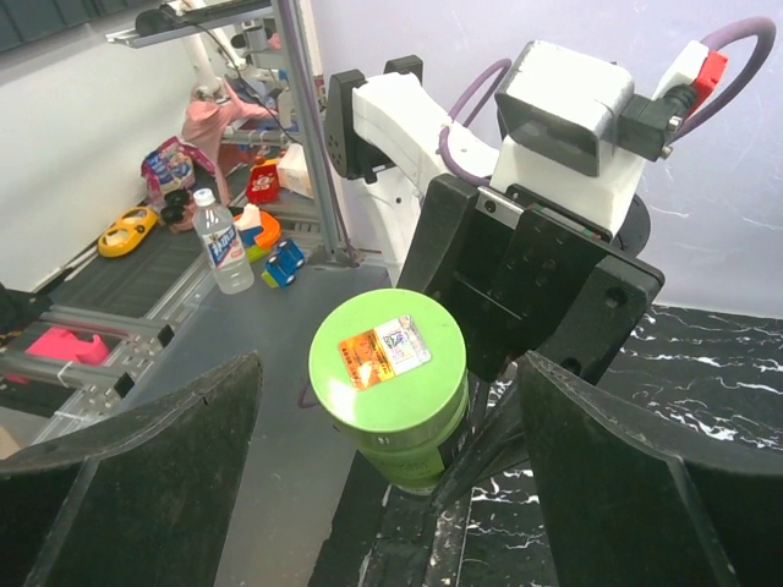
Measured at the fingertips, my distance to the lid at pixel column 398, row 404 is 0.016 m.
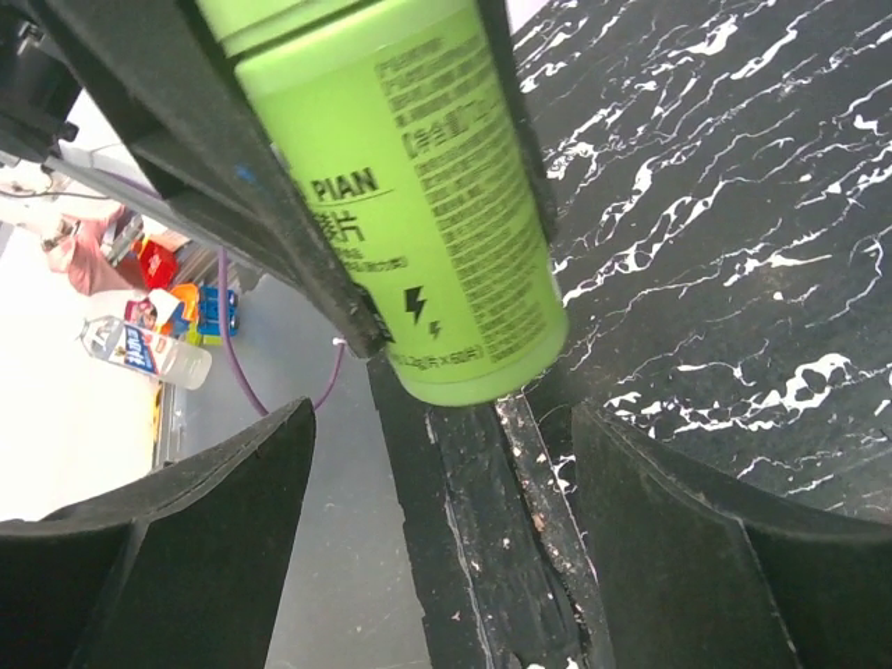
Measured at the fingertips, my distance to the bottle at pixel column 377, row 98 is 0.082 m.
